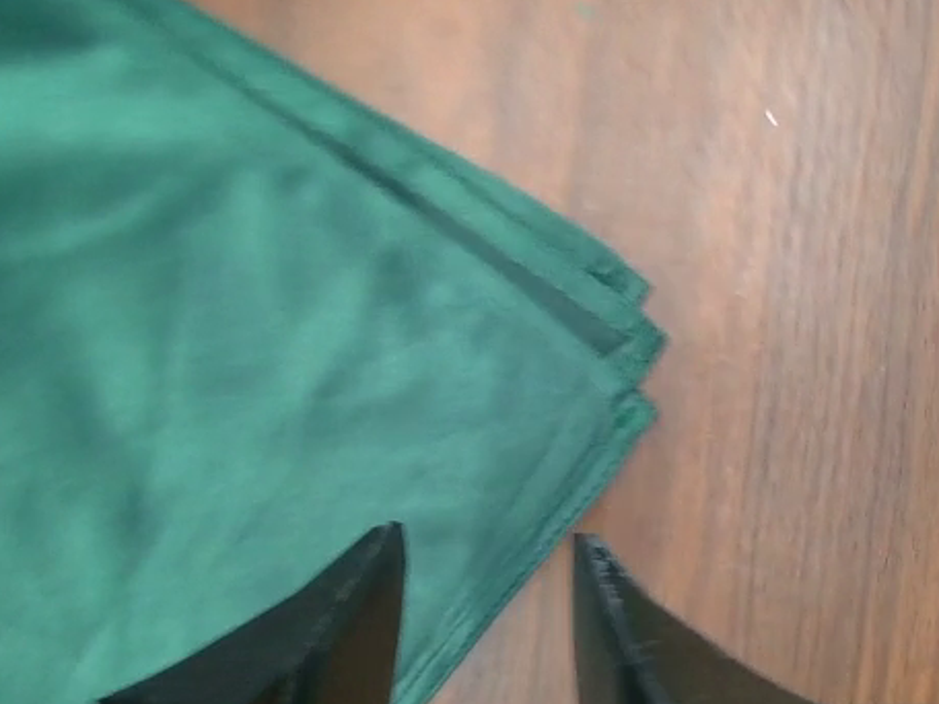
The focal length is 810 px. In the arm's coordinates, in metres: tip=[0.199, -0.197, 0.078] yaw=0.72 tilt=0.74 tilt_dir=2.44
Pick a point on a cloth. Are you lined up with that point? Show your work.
Cloth: pixel (198, 326)
Where the gripper would land, going straight down: (527, 484)
Error right in the picture ≈ -0.087 m
Error up in the picture ≈ 0.042 m
Picture right, in the arm's axes = (cos(yaw), sin(yaw)) = (cos(0.72), sin(0.72)) = (0.752, 0.659)
Picture up, in the arm's axes = (-sin(yaw), cos(yaw)) = (-0.659, 0.752)
Move = error right × picture right + error up × picture up = -0.087 × (0.752, 0.659) + 0.042 × (-0.659, 0.752) = (-0.093, -0.026) m
New position = tip + move = (0.199, -0.197) + (-0.093, -0.026) = (0.106, -0.223) m
Length of the move = √((-0.093)² + (-0.026)²) = 0.097 m
Lined up (within 0.02 m)? 0.097 ≥ 0.02, so no
